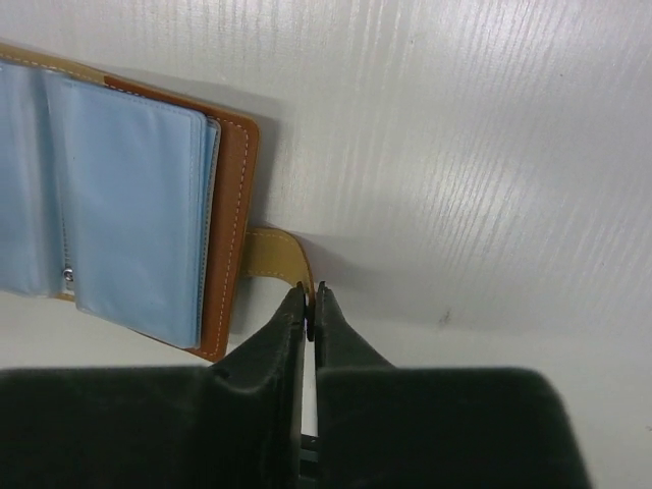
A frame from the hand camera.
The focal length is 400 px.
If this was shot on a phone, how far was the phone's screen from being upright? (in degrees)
65 deg.
